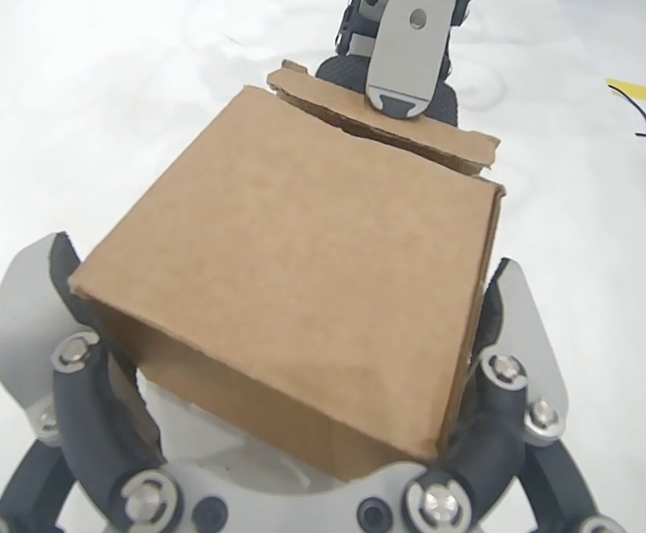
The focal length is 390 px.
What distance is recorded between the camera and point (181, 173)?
96mm

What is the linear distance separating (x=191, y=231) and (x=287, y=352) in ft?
0.115

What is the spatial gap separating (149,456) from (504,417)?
6.8cm

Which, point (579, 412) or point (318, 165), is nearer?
point (318, 165)

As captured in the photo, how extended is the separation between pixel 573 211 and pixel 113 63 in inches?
11.74

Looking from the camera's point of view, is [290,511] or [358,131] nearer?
[290,511]

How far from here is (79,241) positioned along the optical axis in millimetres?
166

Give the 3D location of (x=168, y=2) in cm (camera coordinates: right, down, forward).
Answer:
(-12.0, -20.5, 27.7)

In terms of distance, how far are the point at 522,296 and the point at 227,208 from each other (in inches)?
3.18

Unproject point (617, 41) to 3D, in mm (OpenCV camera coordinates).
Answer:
(1295, -982, 1635)

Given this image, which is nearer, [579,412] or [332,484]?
[332,484]

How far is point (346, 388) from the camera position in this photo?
8.5cm

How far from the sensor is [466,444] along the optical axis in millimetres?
74

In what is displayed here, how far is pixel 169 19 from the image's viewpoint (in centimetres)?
26.6

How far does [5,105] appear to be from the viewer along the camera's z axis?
0.200 metres

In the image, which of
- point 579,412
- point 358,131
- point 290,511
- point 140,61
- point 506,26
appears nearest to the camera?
point 290,511

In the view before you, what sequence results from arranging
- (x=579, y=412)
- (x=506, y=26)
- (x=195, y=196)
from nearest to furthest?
1. (x=195, y=196)
2. (x=579, y=412)
3. (x=506, y=26)

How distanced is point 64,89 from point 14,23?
0.303 feet

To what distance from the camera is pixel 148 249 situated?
0.084m

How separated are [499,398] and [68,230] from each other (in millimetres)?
181

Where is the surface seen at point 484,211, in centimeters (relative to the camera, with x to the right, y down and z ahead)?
(4.6, -1.5, 11.0)

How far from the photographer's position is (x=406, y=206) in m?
0.103

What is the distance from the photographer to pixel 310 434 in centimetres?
9.7
